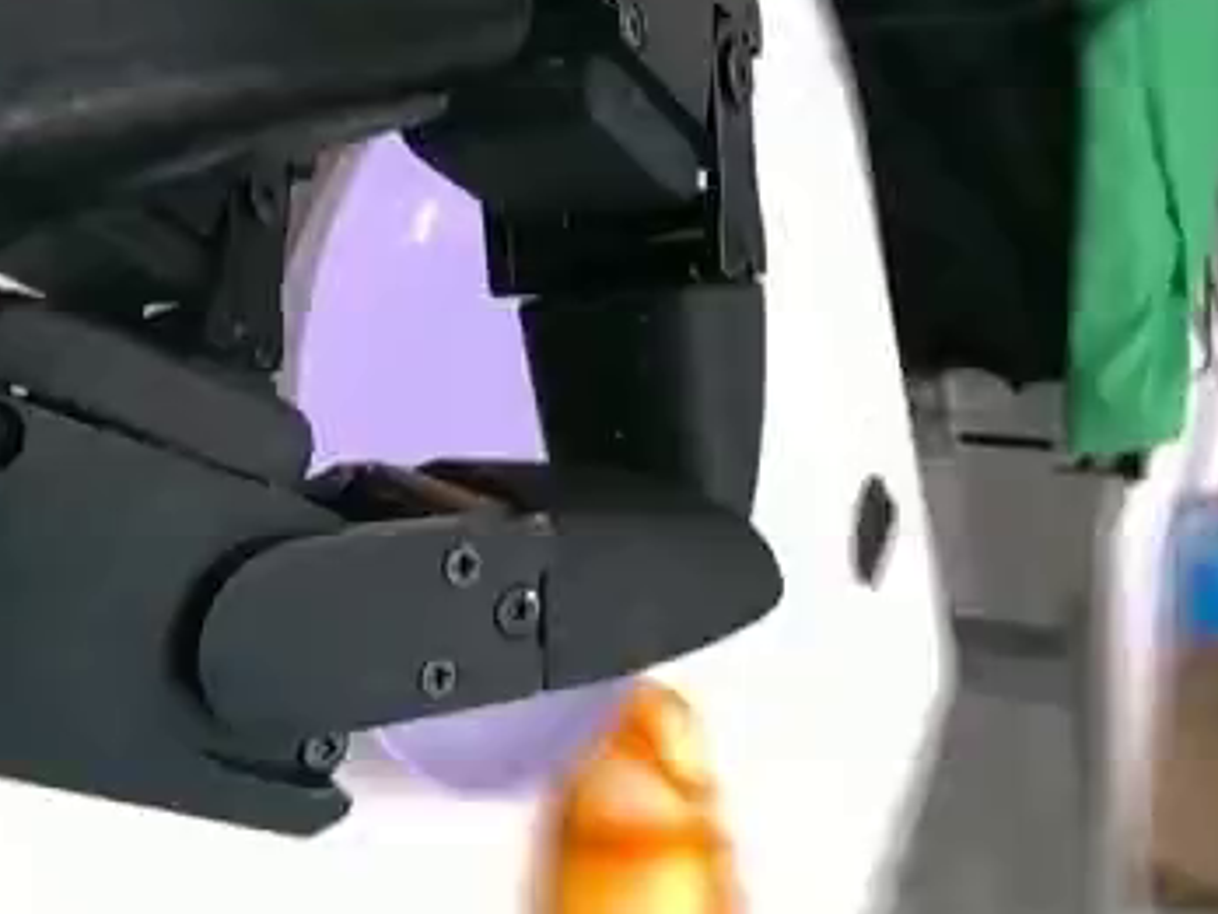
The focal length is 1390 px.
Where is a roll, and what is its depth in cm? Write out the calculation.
Pixel: (635, 866)
Opposite edges: (543, 863), (727, 836)
Apparent size = √((727 - 543)² + (863 - 836)²) = 186 px
True size ≈ 6.1 cm
Distance = focal length · true size / apparent size = 1390 · 6.1 / 186 = 45.6 cm
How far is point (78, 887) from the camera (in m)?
0.274
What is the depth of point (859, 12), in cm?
82.1
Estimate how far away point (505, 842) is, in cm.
41.6
